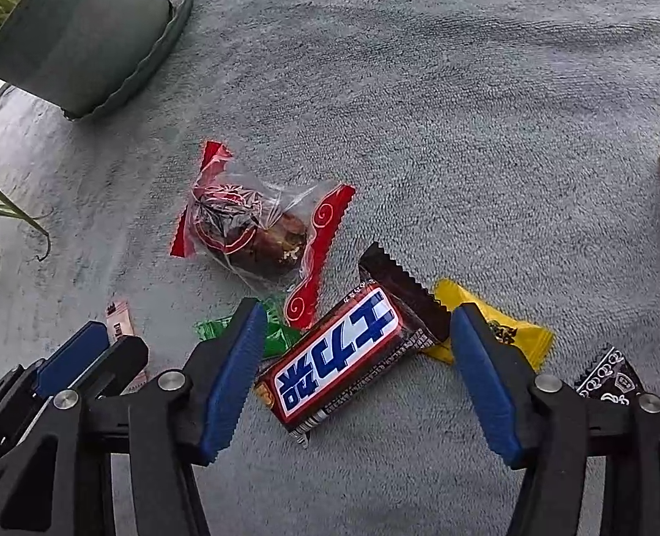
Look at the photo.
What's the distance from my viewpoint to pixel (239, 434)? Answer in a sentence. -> Pixel (239, 434) sits 6.2 in from the camera.
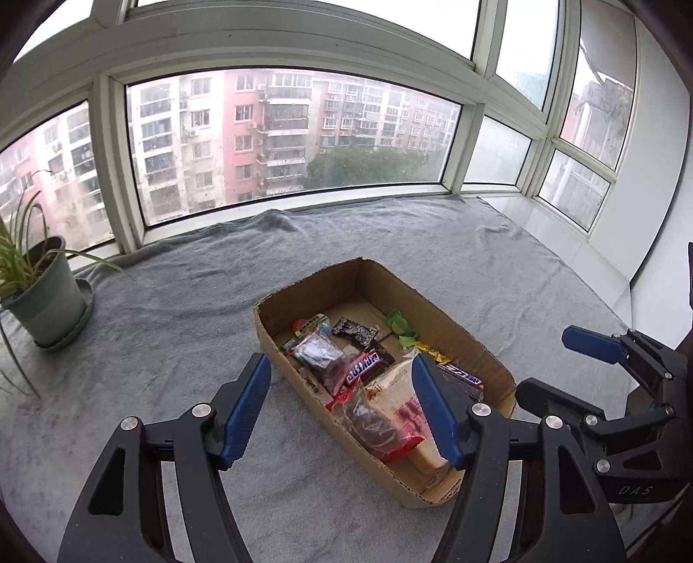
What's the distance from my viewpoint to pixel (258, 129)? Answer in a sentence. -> Pixel (258, 129) sits 16.6 in from the camera.
